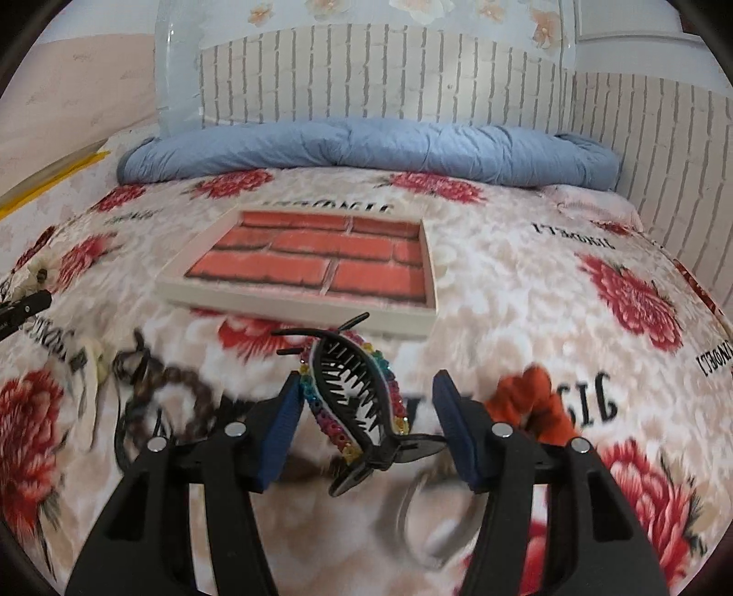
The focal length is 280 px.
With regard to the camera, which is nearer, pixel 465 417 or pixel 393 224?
pixel 465 417

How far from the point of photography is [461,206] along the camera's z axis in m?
0.570

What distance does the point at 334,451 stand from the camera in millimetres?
182

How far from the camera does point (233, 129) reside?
83.9 centimetres

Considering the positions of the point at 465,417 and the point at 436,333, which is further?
the point at 436,333

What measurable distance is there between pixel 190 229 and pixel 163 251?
83 millimetres

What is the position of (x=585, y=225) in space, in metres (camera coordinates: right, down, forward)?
(0.618, -0.213, 0.605)

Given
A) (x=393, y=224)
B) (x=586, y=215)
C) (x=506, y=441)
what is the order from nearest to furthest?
(x=506, y=441) → (x=393, y=224) → (x=586, y=215)

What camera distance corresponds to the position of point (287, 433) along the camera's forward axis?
0.085m

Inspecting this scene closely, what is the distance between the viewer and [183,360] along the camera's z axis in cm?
23.2

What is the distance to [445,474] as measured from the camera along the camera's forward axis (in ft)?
0.540

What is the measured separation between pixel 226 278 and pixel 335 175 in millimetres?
526

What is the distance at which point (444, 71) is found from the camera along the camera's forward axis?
2.937ft

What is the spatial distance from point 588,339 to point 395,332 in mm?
246

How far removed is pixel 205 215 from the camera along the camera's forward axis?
509mm

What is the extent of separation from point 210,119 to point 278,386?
144.7cm

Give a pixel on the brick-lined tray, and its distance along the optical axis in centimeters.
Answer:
(293, 300), 26.4 centimeters

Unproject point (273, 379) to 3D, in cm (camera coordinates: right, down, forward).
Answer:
(-8.1, 6.8, 22.9)
